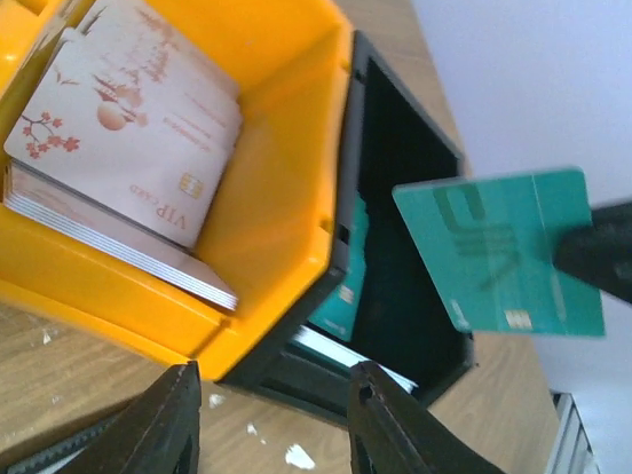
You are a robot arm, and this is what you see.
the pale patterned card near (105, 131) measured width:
0.085 m
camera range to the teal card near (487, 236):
0.152 m
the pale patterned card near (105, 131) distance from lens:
0.185 m
